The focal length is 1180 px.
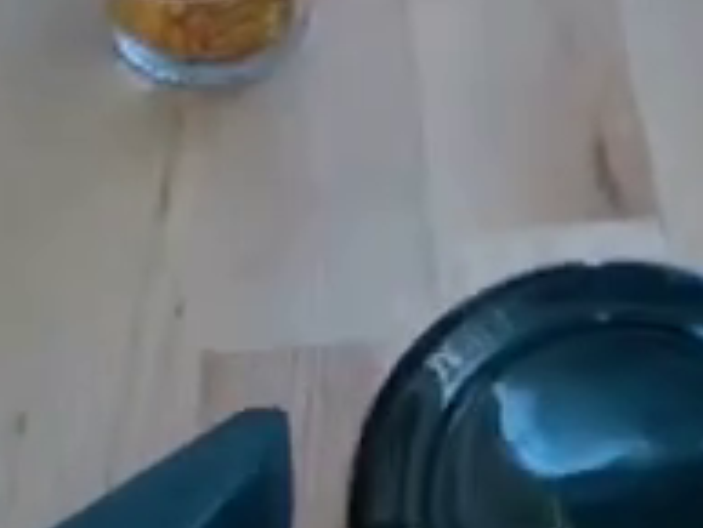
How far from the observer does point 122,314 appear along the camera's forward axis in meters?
0.217

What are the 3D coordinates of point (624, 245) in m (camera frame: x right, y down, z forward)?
(0.052, -0.003, 0.218)

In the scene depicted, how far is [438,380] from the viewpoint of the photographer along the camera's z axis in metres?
0.093

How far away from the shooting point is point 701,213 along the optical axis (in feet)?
0.725

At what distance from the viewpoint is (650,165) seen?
22.7 cm

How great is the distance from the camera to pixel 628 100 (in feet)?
0.767

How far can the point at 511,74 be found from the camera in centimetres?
23.9

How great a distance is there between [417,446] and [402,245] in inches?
5.17

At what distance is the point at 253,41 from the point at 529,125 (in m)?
0.056

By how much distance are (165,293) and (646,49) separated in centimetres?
10.9

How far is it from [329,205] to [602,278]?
0.433 ft

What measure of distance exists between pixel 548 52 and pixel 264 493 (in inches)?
6.49

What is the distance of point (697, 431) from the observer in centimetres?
8.9

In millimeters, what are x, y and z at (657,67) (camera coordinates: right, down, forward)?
(63, -40, 237)

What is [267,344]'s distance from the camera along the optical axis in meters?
0.213

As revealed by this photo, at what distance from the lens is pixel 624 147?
22.9 centimetres

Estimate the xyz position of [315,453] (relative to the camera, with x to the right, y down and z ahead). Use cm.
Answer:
(-0.5, 3.2, 20.3)

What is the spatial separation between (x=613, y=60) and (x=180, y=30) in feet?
0.284
